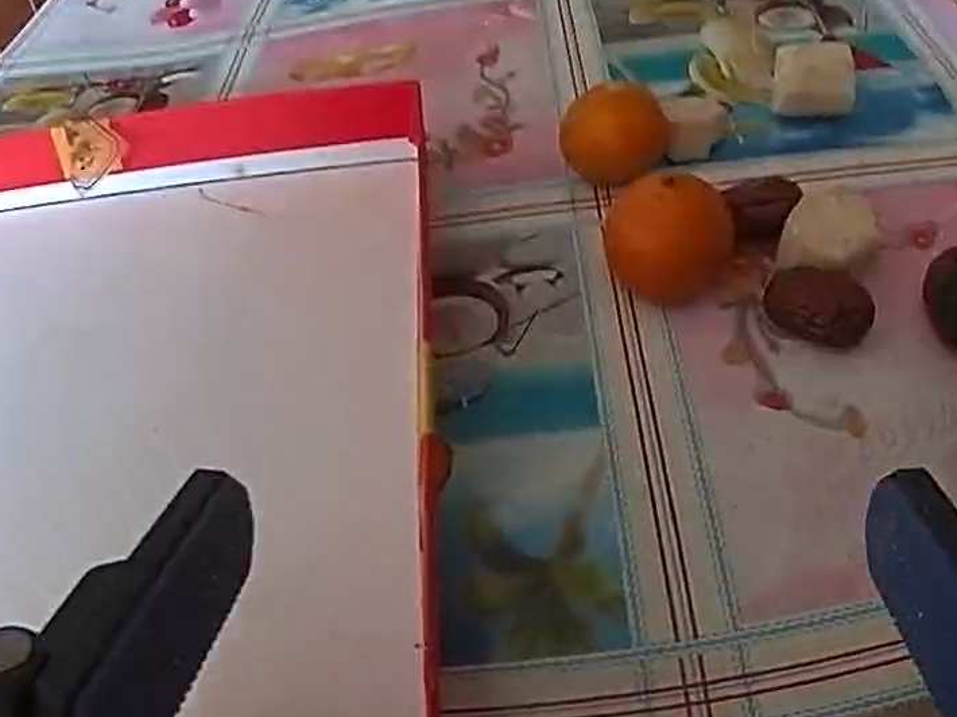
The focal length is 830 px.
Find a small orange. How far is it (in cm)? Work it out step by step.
Location: (666, 235)
Endpoints: (635, 291), (702, 179)
Span in pixels = √((702 − 635)² + (291 − 179)²) = 131 px
Actual span ≈ 3.3 cm
Depth = focal length × actual span / span in pixels = 830 × 3.3 / 131 = 20.9 cm
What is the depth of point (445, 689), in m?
0.147
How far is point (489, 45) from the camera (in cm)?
32.6
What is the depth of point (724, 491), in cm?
17.5
